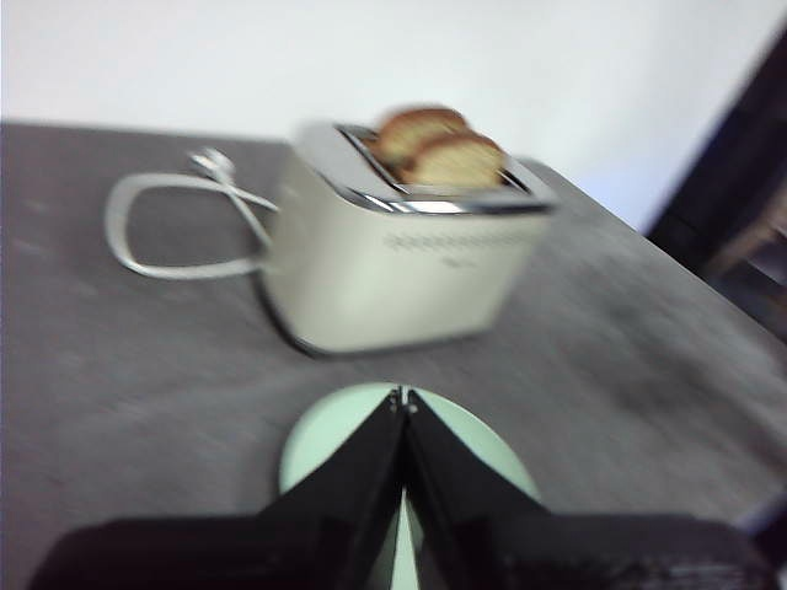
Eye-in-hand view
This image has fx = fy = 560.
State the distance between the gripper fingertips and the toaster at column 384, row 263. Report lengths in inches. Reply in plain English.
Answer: The straight-line distance between the gripper tips and the toaster at column 384, row 263 is 12.9 inches.
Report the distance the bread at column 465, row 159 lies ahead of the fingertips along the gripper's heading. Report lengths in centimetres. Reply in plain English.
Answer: Along the gripper's pointing direction, the bread at column 465, row 159 lies ahead of the fingertips by 36.3 centimetres.
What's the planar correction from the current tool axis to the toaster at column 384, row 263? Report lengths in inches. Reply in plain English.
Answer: To center the toaster at column 384, row 263 on the tool axis, the gripper moves 0.6 inches to the left and 2.5 inches down.
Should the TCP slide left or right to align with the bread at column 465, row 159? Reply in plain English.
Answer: For alignment with the bread at column 465, row 159, the direction of travel is right.
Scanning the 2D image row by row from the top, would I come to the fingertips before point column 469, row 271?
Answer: No.
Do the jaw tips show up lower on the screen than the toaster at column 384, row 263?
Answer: Yes.
